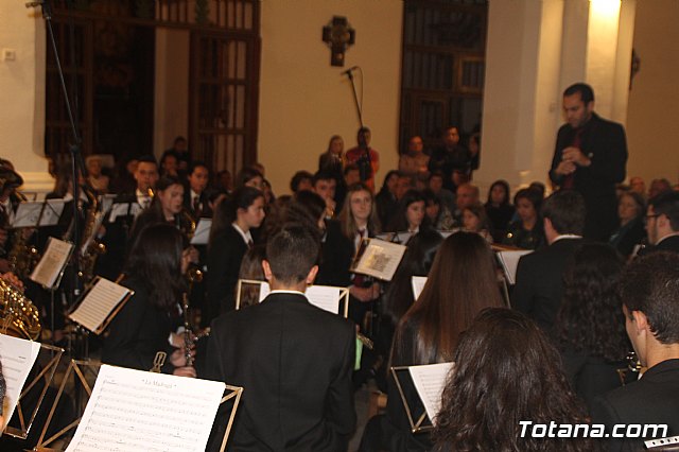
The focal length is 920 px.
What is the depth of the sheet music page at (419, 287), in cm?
474.2
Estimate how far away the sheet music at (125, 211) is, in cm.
766.0
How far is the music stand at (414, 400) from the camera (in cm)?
336.5
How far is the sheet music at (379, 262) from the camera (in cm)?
608.6
